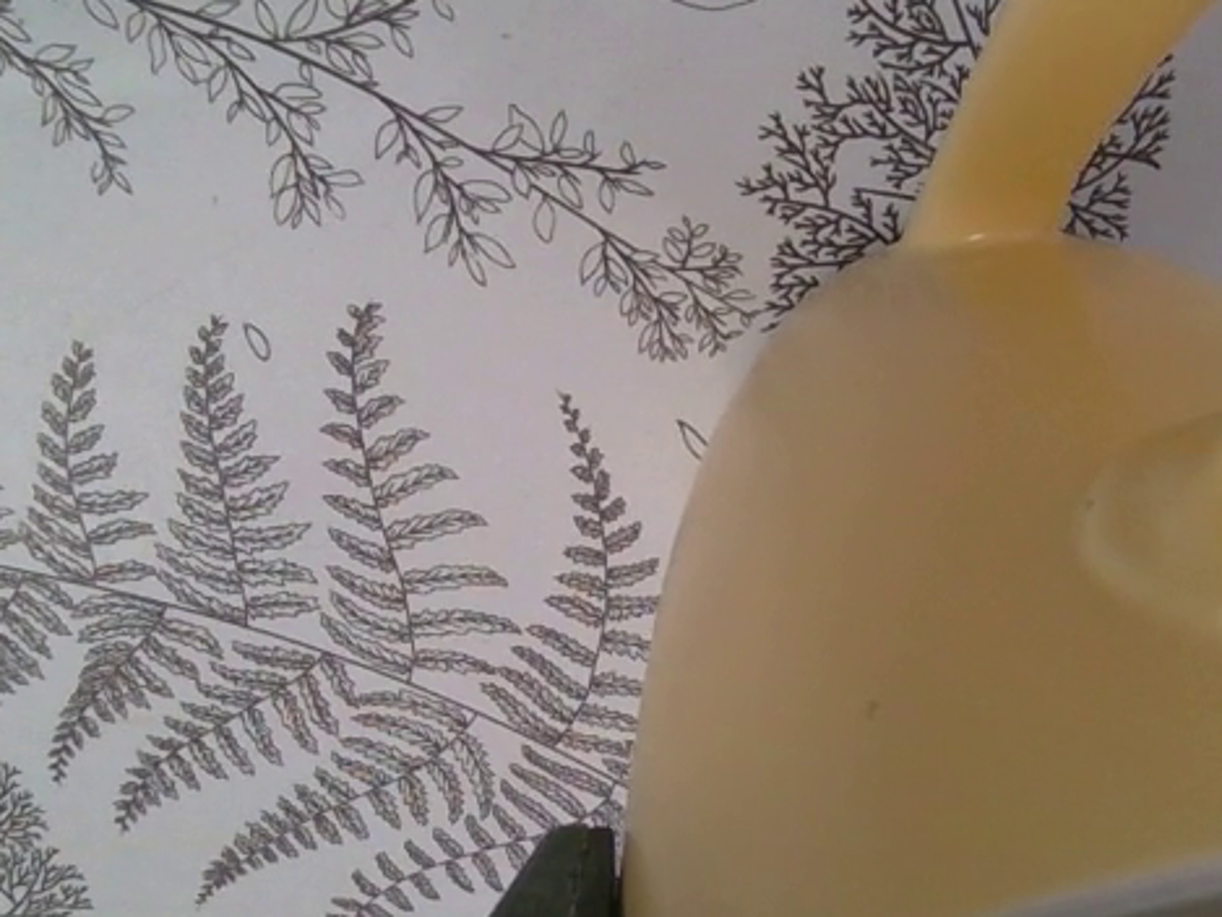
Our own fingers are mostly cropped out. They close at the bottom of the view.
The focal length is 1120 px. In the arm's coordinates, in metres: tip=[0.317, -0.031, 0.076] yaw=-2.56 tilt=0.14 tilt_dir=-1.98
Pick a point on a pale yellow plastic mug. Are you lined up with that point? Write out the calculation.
Pale yellow plastic mug: at (1186, 746)
Spot straight below the gripper: (627, 548)
Gap right in the picture ≈ 0.025 m
Gap up in the picture ≈ 0.030 m, after correcting for the viewing angle (in raw pixels, the point is below the landing spot)
Picture right, in the arm's axes = (cos(yaw), sin(yaw)) = (cos(-2.56), sin(-2.56)) = (-0.836, -0.549)
Picture up, in the arm's axes = (-sin(yaw), cos(yaw)) = (0.549, -0.836)
Move = gap right × picture right + gap up × picture up = 0.025 × (-0.836, -0.549) + 0.030 × (0.549, -0.836) = (-0.004, -0.039) m
Target = tip + move = (0.317, -0.031) + (-0.004, -0.039) = (0.313, -0.070) m
Length of the move = √((-0.004)² + (-0.039)²) = 0.039 m
Lined up (within 0.02 m)? 0.039 ≥ 0.02, so no
